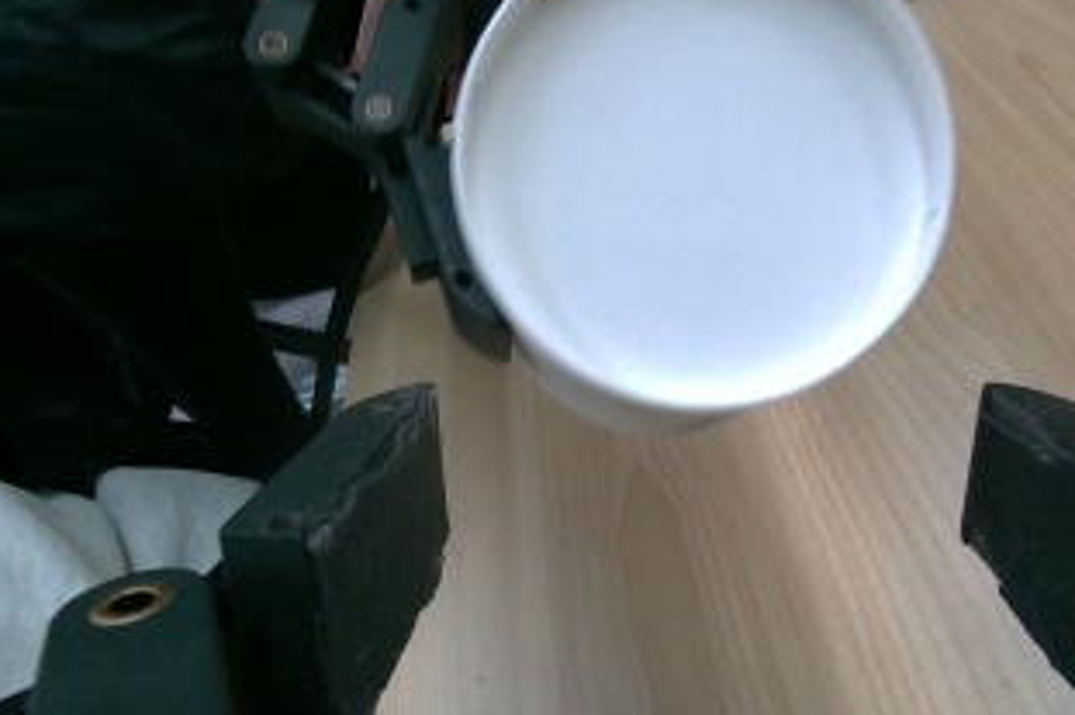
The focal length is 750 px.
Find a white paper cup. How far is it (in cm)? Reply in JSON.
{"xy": [703, 122], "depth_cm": 8.1}
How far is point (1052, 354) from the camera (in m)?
0.247
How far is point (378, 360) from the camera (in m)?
0.358
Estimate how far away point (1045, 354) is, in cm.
24.8
